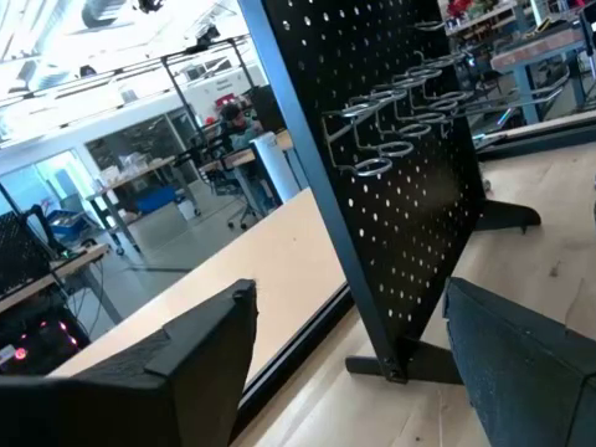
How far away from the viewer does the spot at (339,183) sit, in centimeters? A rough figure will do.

26 cm

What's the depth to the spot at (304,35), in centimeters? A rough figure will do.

26 cm

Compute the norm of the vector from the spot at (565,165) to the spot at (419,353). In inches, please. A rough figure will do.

17 in

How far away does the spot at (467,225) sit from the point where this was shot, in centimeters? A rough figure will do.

47 cm

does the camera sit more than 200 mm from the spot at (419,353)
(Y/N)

Y

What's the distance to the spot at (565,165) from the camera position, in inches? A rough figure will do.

22 in

